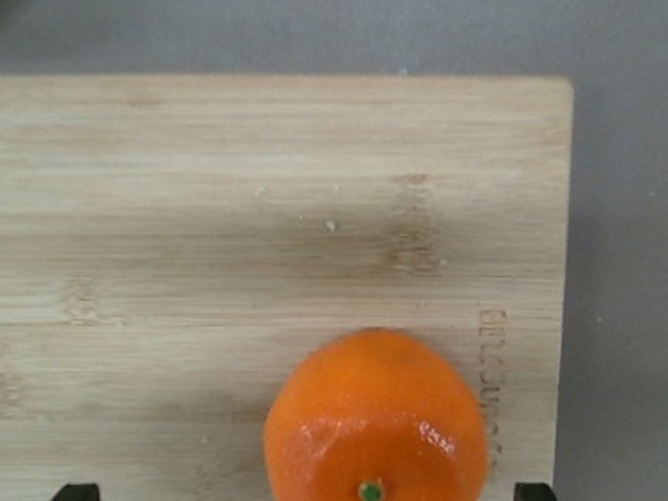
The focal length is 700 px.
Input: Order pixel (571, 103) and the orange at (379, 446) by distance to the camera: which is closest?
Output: The orange at (379, 446).
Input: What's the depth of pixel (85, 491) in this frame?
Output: 14.8 cm.
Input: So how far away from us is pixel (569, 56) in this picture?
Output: 25.0 cm.
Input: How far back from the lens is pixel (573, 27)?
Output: 24.7 cm.
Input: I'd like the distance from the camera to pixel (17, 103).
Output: 24.7 cm.
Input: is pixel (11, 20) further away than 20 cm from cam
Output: Yes.
